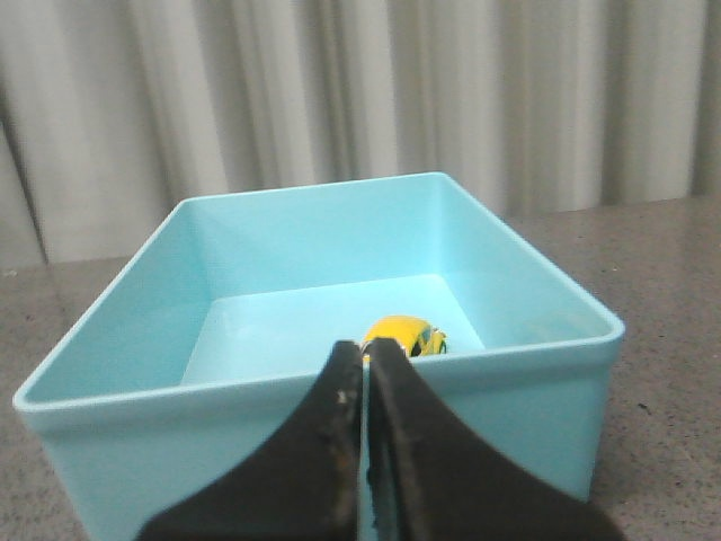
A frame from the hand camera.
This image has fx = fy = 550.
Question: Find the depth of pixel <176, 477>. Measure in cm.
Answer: Around 22.9 cm.

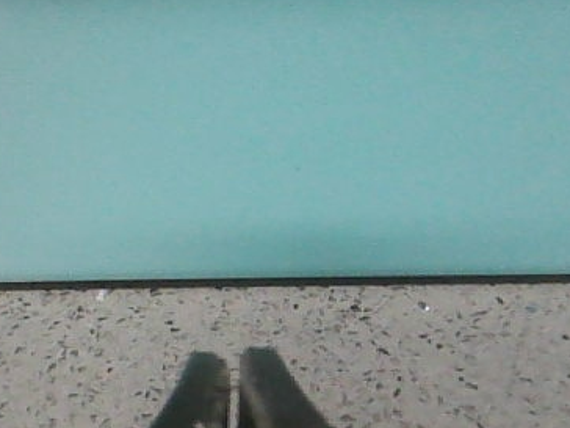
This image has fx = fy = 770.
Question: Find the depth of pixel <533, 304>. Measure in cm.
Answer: Around 21.1 cm.

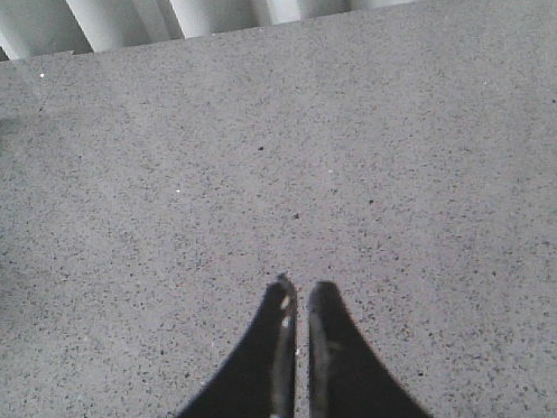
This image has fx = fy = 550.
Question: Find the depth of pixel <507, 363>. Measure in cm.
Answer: Around 32.4 cm.

